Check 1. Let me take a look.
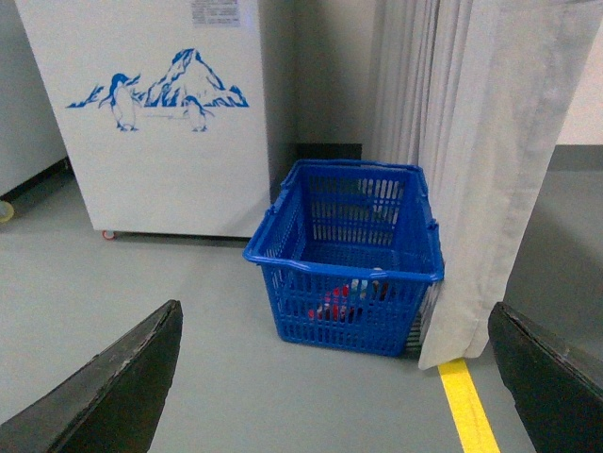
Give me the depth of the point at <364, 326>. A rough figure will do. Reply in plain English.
Relative to the camera, the point at <364, 326> sits at a depth of 686 mm.
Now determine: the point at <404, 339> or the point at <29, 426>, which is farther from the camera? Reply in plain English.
Comparing how far the point at <404, 339> and the point at <29, 426> are from the camera, the farther is the point at <404, 339>.
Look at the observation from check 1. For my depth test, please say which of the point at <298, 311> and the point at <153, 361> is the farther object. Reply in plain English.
Of the two, the point at <298, 311> and the point at <153, 361>, the farther is the point at <298, 311>.
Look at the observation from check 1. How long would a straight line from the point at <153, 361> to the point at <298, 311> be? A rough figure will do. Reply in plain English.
The 3D distance between the point at <153, 361> and the point at <298, 311> comes to 626 mm.
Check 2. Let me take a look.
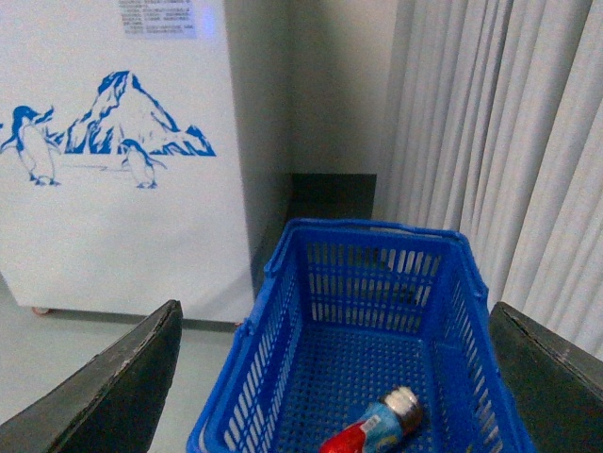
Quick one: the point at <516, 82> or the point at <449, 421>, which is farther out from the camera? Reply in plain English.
Between the point at <449, 421> and the point at <516, 82>, the more distant from the lens is the point at <449, 421>.
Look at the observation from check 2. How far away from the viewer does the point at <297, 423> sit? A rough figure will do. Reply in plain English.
The point at <297, 423> appears at a camera distance of 590 mm.
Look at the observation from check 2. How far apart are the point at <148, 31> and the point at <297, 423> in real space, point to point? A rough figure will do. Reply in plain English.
The distance of the point at <148, 31> from the point at <297, 423> is about 598 mm.
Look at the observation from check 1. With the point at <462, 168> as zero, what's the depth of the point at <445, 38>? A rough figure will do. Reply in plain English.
The difference in camera distance, the point at <445, 38> minus the point at <462, 168>, is 93 mm.
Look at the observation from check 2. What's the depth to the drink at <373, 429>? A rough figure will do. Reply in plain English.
The drink at <373, 429> sits 533 mm from the camera.
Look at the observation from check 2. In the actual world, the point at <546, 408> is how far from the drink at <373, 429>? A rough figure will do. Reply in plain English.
The Euclidean distance from the point at <546, 408> to the drink at <373, 429> measures 517 mm.
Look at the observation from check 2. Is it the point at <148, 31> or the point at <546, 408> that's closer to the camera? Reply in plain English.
Checking the point at <148, 31> against the point at <546, 408>, the one with less depth is the point at <546, 408>.
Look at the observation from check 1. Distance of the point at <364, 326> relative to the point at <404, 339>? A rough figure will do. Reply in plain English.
The Euclidean distance from the point at <404, 339> to the point at <364, 326> measures 78 mm.
